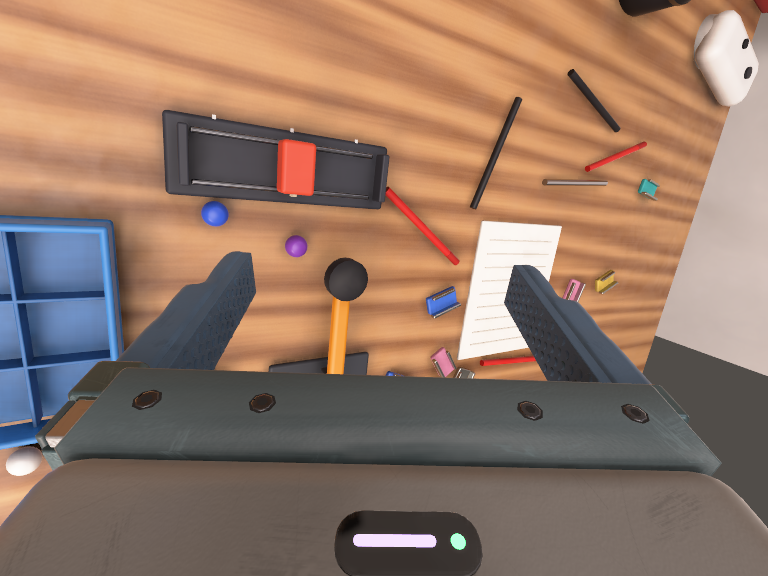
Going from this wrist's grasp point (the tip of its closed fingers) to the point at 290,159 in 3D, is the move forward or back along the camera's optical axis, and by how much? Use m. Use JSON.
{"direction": "forward", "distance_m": 0.177}

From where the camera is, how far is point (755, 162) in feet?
3.851

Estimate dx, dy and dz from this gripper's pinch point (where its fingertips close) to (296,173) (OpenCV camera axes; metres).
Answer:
(-0.081, -0.102, 0.183)

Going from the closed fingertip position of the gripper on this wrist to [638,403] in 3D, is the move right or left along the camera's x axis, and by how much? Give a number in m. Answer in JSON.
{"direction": "right", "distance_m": 0.051}

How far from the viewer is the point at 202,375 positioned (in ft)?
0.244

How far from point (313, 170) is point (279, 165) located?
0.031 metres

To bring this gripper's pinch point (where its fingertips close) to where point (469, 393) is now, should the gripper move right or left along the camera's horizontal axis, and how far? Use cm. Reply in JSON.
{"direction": "right", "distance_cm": 1.7}

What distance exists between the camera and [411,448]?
0.205ft

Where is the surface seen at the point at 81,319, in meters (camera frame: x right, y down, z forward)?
(-0.265, 0.028, 0.328)

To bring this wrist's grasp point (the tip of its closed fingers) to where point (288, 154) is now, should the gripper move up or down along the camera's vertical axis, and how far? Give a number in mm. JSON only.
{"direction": "up", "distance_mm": 117}

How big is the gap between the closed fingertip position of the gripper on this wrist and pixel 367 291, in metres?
0.314

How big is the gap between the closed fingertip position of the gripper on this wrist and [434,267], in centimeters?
36.3

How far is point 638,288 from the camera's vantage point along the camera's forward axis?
32.20 inches

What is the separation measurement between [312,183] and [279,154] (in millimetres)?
39

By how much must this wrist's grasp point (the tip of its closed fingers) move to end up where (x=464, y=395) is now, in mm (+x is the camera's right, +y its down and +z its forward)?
(16, 25, -90)

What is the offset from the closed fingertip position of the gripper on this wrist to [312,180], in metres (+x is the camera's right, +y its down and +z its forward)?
(-0.068, -0.098, 0.192)

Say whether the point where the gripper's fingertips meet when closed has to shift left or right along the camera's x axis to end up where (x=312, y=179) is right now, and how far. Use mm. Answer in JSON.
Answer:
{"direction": "left", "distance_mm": 68}

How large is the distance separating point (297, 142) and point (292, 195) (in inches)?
1.96

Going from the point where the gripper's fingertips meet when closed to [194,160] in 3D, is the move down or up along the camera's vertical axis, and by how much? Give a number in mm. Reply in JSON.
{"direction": "up", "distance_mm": 110}

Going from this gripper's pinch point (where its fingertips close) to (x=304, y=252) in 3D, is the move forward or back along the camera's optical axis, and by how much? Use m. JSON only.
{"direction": "forward", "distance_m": 0.237}
